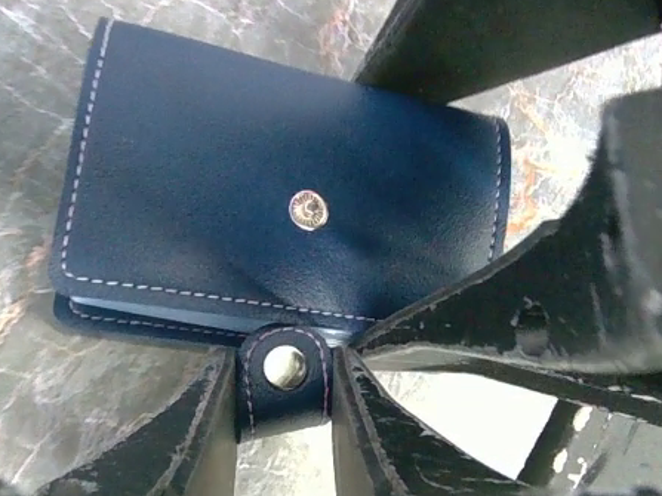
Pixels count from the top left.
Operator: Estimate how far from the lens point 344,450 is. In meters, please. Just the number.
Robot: 0.107
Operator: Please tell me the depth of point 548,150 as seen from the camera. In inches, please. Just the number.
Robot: 8.4
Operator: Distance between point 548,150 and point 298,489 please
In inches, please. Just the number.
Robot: 5.2
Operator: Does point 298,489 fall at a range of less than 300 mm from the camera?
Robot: yes
